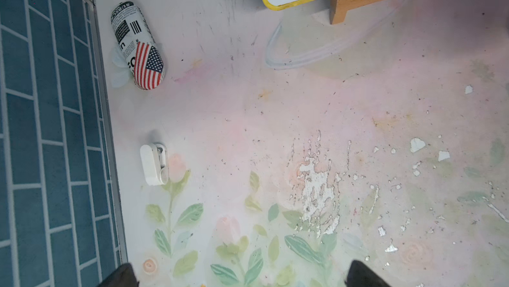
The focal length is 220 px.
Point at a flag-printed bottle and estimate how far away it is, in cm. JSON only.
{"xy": [137, 43], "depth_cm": 36.9}
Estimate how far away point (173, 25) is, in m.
0.40
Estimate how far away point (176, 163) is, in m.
0.37
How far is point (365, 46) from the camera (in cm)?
33.3
